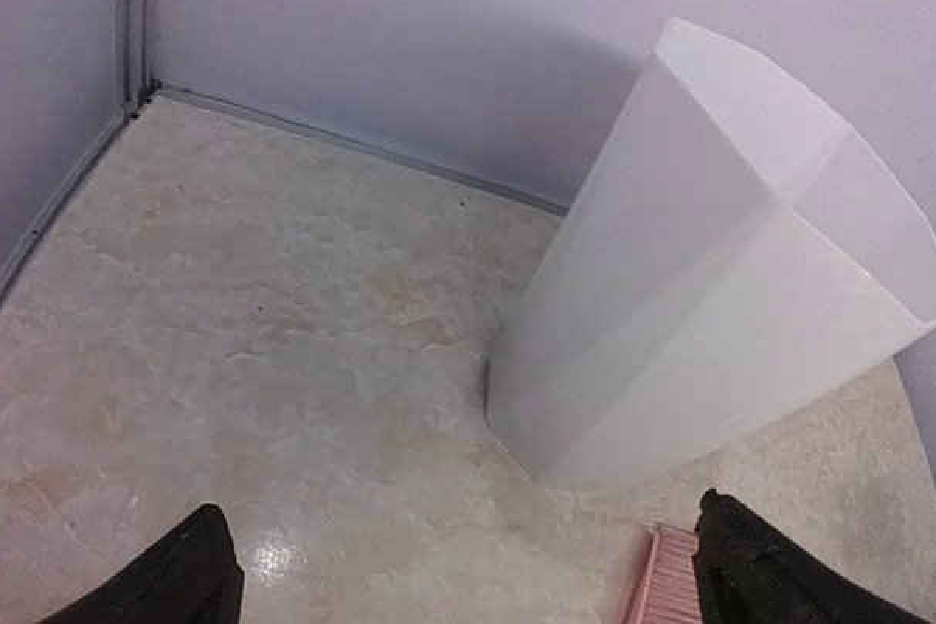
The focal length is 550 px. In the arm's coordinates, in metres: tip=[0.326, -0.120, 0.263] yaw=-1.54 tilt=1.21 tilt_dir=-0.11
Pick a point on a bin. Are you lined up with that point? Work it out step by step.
Bin: at (707, 281)
Where the gripper would land, going straight down: (315, 620)
Error right in the picture ≈ 0.110 m
Error up in the picture ≈ 0.106 m
Picture right, in the arm's axes = (cos(yaw), sin(yaw)) = (cos(-1.54), sin(-1.54)) = (0.031, -1.000)
Picture up, in the arm's axes = (-sin(yaw), cos(yaw)) = (1.000, 0.031)
Move = error right * picture right + error up * picture up = 0.110 * (0.031, -1.000) + 0.106 * (1.000, 0.031) = (0.109, -0.107) m
New position = tip + move = (0.326, -0.120) + (0.109, -0.107) = (0.435, -0.227) m
Distance to move = sqrt(0.109^2 + (-0.107)^2) = 0.153 m
Lined up (within 0.02 m)? 0.153 >= 0.02, so no
